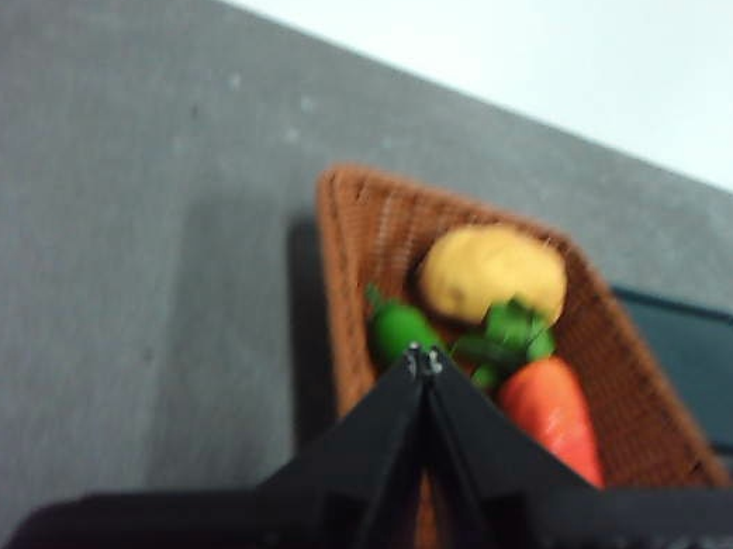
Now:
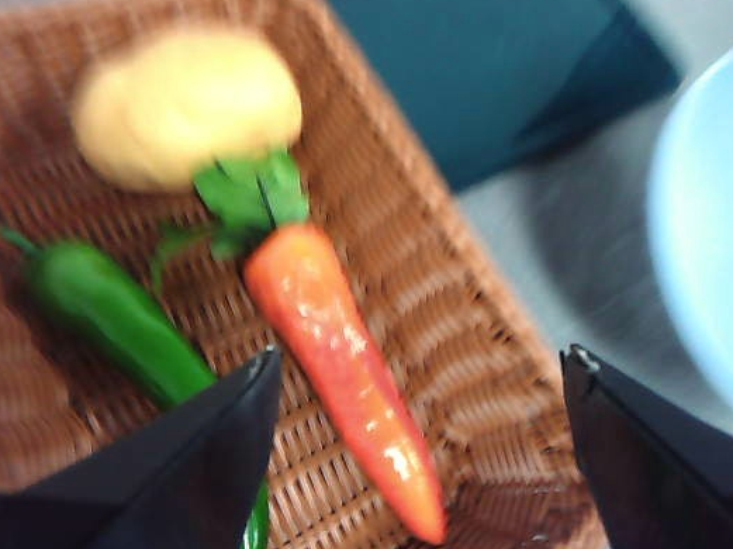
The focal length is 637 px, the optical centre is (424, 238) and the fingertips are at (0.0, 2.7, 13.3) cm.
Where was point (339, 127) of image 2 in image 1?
[583, 330]
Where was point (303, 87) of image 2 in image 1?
[566, 297]
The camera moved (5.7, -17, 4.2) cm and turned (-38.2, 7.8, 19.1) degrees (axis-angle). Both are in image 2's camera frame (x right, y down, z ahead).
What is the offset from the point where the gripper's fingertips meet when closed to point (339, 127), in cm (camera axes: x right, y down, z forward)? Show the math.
Same point in image 1: (583, 330)
Lens distortion: small
With the camera's turn undone = (583, 330) rotated by (38.2, -7.8, -19.1) degrees = (455, -172)
Shift in y = -172 - 127 = -299 px
Pixels from centre = -172 - 238 = -410 px
Depth = (focal length × move down - pixels from centre × move ahead) / shift = (637 × (-17) - (-410) × 4.2) / (-299) = (-10829 - (-1722)) / (-299) = -9107 / (-299) = 30.5 cm
Right of the camera = (x - centre x) × depth / focal length = (339 - 424) × 30.5 / 637 = -4.1 cm
Down from the camera = (y - centre y) × depth / focal length = (127 - 238) × 30.5 / 637 = -5.3 cm
From the fingertips = (right, down, depth) - fingertips = (-4.1, -5.3, 30.5) - (0.0, 2.7, 13.3) = (-4.1, -8.0, 17.2) cm
Between the fingers? no
